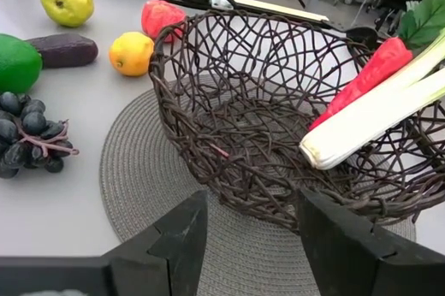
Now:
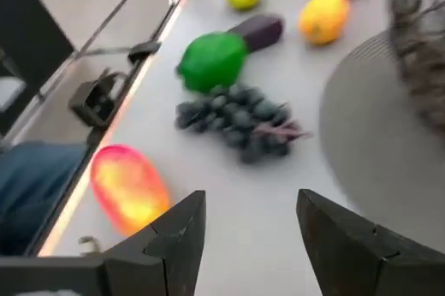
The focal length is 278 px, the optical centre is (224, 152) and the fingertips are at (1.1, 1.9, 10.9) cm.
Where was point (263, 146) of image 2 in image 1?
[25, 159]
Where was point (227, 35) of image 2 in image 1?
[18, 41]
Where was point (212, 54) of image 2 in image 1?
out of view
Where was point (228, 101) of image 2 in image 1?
out of view
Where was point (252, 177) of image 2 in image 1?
[8, 193]
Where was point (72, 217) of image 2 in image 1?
out of view
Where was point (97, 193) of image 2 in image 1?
out of view
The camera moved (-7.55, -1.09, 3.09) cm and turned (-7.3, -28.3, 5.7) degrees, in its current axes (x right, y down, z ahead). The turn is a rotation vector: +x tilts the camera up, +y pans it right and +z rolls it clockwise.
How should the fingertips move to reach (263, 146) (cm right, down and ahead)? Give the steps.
Same point in image 1: (25, 159)
Lens distortion: small
Without the rotation = (25, 159) rotated by (7.3, 28.3, -5.7) degrees = (188, 135)
Shift in x = 188 - 263 = -75 px
Pixels from centre = 188 - 224 = -36 px
Depth = (focal length * move right - pixels from centre * move ahead) / shift = (278 * (-7.55) - (-36) * 3.09) / (-75) = (-2098.9 - (-111.24)) / (-75) = -1987.66 / (-75) = 26.5 cm
Right of the camera = (x - centre x) * depth / focal length = (263 - 224) * 26.5 / 278 = 3.7 cm
Down from the camera = (y - centre y) * depth / focal length = (146 - 152) * 26.5 / 278 = -0.6 cm
From the fingertips = (right, down, depth) - fingertips = (3.7, -0.6, 26.5) - (1.1, 1.9, 10.9) = (2.6, -2.5, 15.6) cm
If I closed now, would that point be between the fingertips? no
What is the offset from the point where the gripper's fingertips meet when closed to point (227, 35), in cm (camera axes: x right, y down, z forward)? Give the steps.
Same point in image 1: (18, 41)
Lens distortion: small
Without the rotation = (18, 41) rotated by (7.3, 28.3, -5.7) degrees = (169, 37)
Shift in x = 169 - 227 = -58 px
Pixels from centre = 169 - 224 = -55 px
Depth = (focal length * move right - pixels from centre * move ahead) / shift = (278 * (-7.55) - (-55) * 3.09) / (-58) = (-2098.9 - (-169.95)) / (-58) = -1928.95 / (-58) = 33.3 cm
Right of the camera = (x - centre x) * depth / focal length = (227 - 224) * 33.3 / 278 = 0.4 cm
Down from the camera = (y - centre y) * depth / focal length = (35 - 152) * 33.3 / 278 = -14.0 cm
From the fingertips = (right, down, depth) - fingertips = (0.4, -14.0, 33.3) - (1.1, 1.9, 10.9) = (-0.7, -15.9, 22.4) cm
If I closed now, would that point be between the fingertips? no
